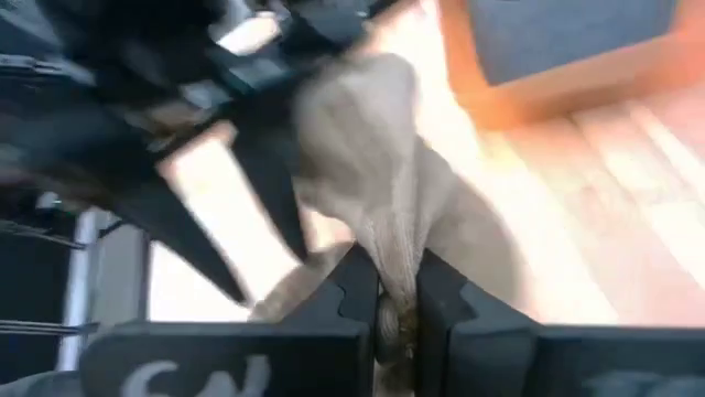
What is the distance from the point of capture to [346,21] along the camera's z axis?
163 mm

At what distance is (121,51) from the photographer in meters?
0.117

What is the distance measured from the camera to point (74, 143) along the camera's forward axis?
4.03 inches

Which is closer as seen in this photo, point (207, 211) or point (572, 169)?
point (572, 169)

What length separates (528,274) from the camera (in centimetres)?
26.5

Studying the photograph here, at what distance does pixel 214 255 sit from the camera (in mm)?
124

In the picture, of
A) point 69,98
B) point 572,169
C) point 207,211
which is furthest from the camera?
point 207,211

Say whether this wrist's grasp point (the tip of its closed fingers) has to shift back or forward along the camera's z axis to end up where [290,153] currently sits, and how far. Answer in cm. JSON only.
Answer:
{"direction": "forward", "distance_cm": 3.2}

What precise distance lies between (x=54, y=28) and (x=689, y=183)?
0.346 metres

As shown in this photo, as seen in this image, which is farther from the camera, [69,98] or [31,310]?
[31,310]

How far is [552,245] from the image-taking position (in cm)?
26.4

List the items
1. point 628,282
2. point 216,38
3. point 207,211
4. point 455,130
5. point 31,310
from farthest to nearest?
point 31,310 > point 207,211 > point 455,130 > point 628,282 > point 216,38

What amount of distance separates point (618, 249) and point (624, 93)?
0.121 metres

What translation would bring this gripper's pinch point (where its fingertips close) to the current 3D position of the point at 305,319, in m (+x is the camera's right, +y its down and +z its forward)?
(-0.018, 0.002, -0.049)

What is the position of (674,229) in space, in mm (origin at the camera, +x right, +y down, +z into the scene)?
(212, 22, 232)

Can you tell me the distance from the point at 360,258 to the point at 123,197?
81 millimetres

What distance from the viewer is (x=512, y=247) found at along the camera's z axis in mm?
277

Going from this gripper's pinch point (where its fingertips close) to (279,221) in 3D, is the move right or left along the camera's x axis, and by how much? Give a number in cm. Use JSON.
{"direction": "left", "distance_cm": 4.0}

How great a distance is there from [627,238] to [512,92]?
13.1cm

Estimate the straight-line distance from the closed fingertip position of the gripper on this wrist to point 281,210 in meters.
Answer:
0.054

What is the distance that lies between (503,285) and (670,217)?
0.116 meters

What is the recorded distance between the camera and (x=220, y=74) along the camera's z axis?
0.467ft

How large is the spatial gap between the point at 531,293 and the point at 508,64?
0.186m

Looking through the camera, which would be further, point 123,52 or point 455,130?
point 455,130

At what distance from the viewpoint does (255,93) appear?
0.140 metres

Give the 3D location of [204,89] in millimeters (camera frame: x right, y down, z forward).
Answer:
(-59, -43, 143)

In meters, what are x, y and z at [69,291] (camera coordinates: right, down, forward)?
(-1.636, 0.552, 2.062)
